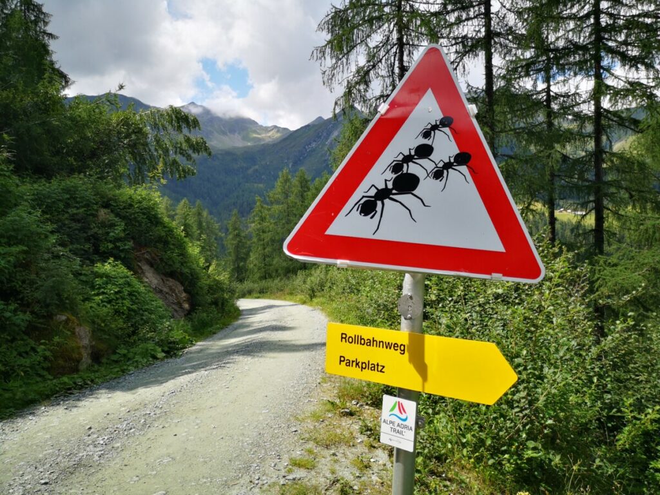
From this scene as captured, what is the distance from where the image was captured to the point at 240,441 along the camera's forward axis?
13.4 feet

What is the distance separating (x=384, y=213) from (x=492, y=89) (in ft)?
33.4

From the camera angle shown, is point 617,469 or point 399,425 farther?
point 617,469

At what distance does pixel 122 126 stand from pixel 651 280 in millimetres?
18464

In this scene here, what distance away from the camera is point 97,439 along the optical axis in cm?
420

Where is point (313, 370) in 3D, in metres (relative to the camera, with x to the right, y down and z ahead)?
(-0.30, 2.21, 6.73)

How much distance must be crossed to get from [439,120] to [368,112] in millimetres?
9579

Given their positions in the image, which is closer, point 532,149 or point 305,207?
point 532,149

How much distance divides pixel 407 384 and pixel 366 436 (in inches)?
121

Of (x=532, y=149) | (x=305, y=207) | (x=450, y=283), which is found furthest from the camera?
(x=305, y=207)

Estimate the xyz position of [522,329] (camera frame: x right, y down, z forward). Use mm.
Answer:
(1736, 736, 3373)

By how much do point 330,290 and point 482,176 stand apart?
66.4 ft

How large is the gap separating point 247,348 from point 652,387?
7512 mm

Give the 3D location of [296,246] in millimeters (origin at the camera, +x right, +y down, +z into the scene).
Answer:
(-147, -4, 1626)

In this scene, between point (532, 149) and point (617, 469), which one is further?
point (532, 149)

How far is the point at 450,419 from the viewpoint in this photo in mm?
3383

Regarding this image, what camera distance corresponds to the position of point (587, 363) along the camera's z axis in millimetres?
3174

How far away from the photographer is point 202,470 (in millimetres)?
3545

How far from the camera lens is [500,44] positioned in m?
9.80

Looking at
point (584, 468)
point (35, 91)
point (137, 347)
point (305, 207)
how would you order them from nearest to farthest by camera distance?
point (584, 468) → point (137, 347) → point (35, 91) → point (305, 207)

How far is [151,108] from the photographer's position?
651 inches

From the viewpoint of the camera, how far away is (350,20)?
9.52 meters

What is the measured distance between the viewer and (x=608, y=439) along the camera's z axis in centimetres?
368
